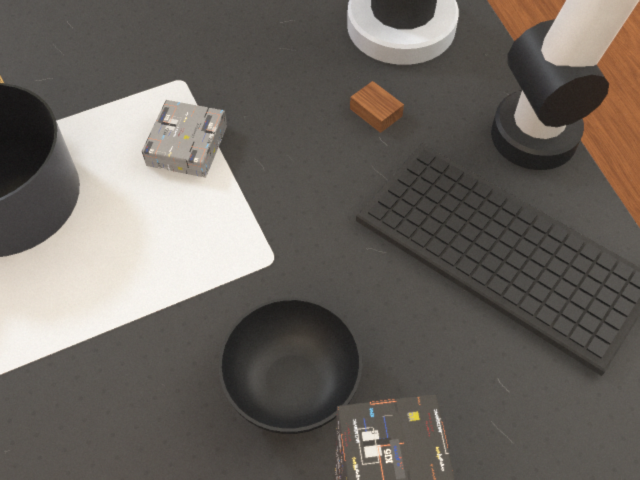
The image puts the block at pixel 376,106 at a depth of 910 millimeters.
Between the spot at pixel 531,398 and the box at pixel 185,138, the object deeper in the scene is the box at pixel 185,138.
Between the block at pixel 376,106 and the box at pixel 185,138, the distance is 230 millimeters.
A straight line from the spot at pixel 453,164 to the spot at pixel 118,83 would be 433 millimeters long.
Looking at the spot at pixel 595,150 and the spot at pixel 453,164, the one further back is the spot at pixel 595,150.
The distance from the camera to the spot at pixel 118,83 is 961 millimeters.
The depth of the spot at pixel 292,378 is 746 millimeters.
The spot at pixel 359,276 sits 811 millimeters from the camera.
